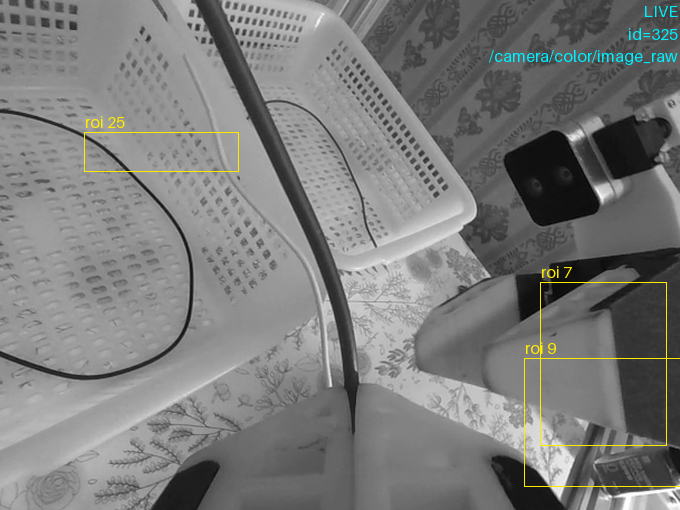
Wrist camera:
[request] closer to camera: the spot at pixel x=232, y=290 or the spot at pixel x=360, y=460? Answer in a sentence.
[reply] Looking at the spot at pixel x=232, y=290 and the spot at pixel x=360, y=460, the camera sits closer to the spot at pixel x=360, y=460.
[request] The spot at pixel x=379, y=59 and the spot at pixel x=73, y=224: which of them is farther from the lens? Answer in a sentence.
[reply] In this photo, of the spot at pixel x=379, y=59 and the spot at pixel x=73, y=224, the more distant one is the spot at pixel x=379, y=59.
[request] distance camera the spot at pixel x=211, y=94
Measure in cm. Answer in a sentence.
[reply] From where the picture was taken, the spot at pixel x=211, y=94 is about 35.8 cm away.
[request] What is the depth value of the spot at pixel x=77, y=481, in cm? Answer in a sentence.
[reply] Relative to the camera, the spot at pixel x=77, y=481 sits at a depth of 27.1 cm.
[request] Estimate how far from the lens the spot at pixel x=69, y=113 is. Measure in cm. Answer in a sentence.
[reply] The range from the camera to the spot at pixel x=69, y=113 is 39.5 cm.
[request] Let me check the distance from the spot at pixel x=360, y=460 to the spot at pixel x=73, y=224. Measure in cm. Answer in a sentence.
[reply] From the spot at pixel x=360, y=460 to the spot at pixel x=73, y=224 it is 35.8 cm.
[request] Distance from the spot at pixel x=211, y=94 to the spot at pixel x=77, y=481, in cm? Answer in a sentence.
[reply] The vector from the spot at pixel x=77, y=481 to the spot at pixel x=211, y=94 has a length of 29.3 cm.
